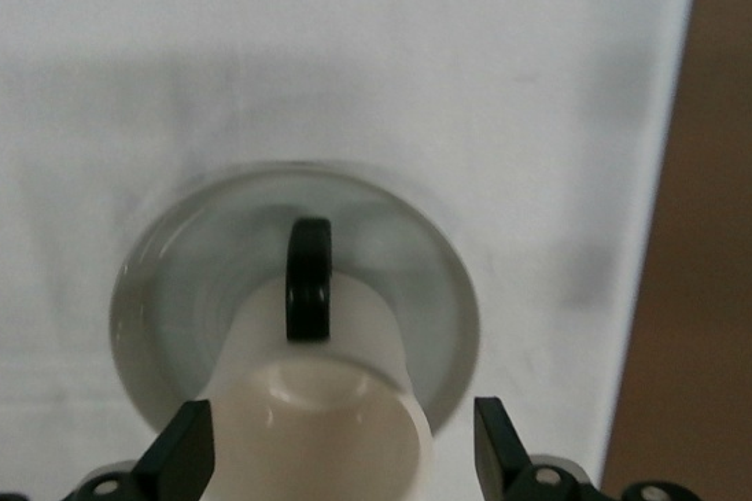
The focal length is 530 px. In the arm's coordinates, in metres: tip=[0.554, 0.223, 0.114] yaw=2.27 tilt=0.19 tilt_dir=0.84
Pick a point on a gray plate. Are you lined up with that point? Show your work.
Gray plate: at (402, 247)
Going straight down, the gripper lands at: (345, 345)
Offset right in the picture ≈ 0.028 m
Offset up in the picture ≈ 0.016 m
Picture right, in the arm's axes = (cos(yaw), sin(yaw)) = (cos(2.27), sin(2.27)) = (-0.644, 0.765)
Picture up, in the arm's axes = (-sin(yaw), cos(yaw)) = (-0.765, -0.644)
Move = offset right × picture right + offset up × picture up = 0.028 × (-0.644, 0.765) + 0.016 × (-0.765, -0.644) = (-0.030, 0.011) m
Goal = tip + move = (0.554, 0.223) + (-0.030, 0.011) = (0.524, 0.234) m
Length of the move = √((-0.030)² + 0.011²) = 0.032 m
Lined up (within 0.02 m)? 0.032 ≥ 0.02, so no
